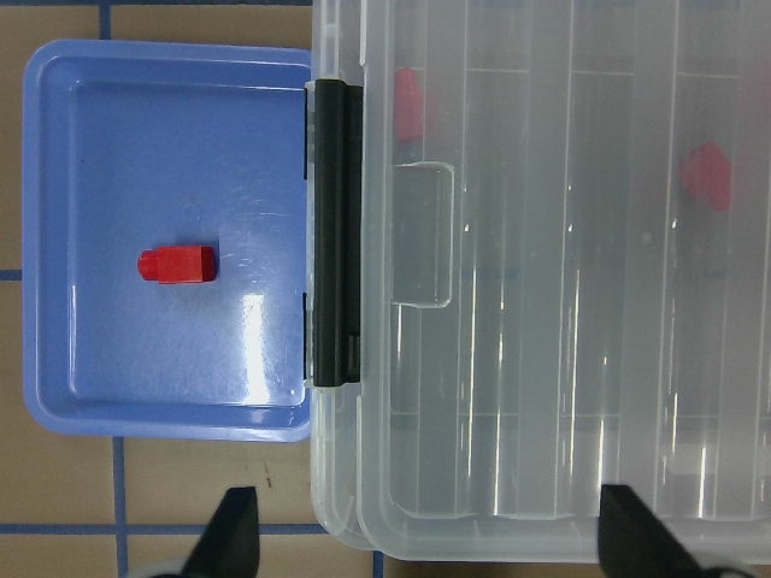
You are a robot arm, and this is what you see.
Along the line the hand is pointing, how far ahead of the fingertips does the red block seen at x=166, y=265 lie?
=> 311 mm.
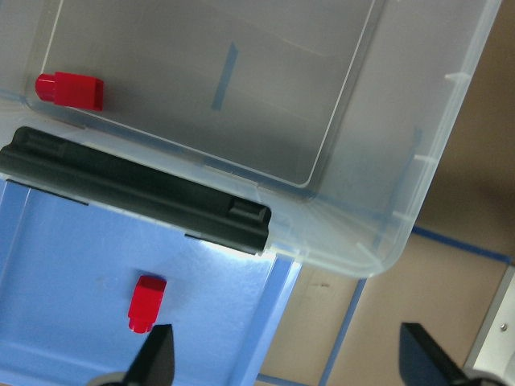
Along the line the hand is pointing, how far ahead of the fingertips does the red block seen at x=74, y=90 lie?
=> 211 mm.
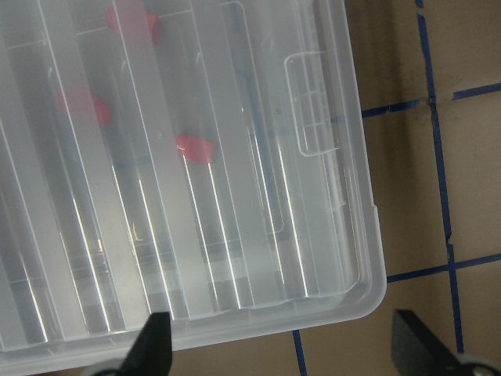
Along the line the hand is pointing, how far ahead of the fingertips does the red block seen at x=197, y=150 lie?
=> 274 mm.
